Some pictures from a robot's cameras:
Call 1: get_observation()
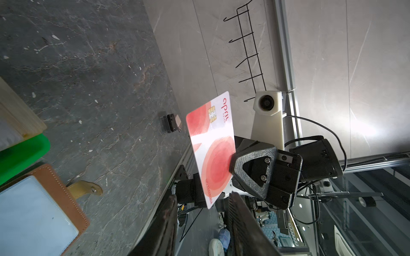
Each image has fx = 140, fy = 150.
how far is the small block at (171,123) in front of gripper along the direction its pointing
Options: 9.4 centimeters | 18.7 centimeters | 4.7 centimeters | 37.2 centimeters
37.2 centimeters
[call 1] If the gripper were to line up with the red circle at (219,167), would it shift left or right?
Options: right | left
right
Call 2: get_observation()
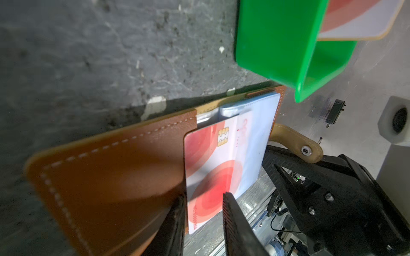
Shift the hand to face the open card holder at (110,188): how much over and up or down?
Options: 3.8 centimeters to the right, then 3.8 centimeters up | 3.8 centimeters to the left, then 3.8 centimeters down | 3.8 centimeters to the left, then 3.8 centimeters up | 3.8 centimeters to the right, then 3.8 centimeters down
3.8 centimeters to the left, then 3.8 centimeters up
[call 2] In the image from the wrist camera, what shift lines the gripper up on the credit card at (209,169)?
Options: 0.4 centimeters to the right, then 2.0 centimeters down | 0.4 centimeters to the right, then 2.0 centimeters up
0.4 centimeters to the right, then 2.0 centimeters up
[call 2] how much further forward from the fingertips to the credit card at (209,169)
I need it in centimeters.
0.9 centimeters
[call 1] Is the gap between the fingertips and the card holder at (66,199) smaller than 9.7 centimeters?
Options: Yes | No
No
